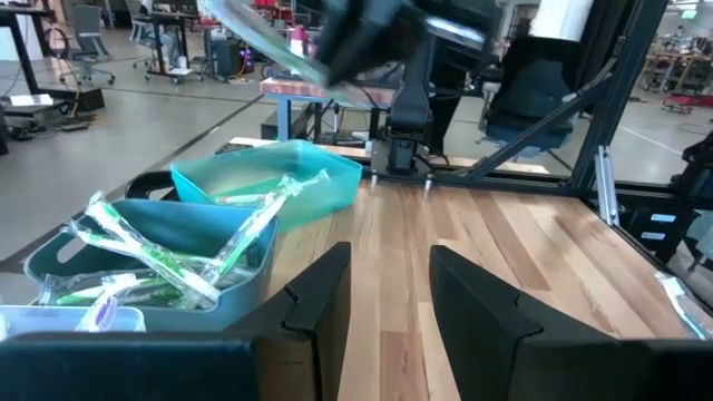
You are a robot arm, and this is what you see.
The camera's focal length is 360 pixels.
depth diff the surface at (x=17, y=131) - the surface at (x=286, y=185): 2.8 m
the surface at (x=183, y=111) depth from viewpoint: 4.4 m
depth at the surface at (x=27, y=318): 0.3 m
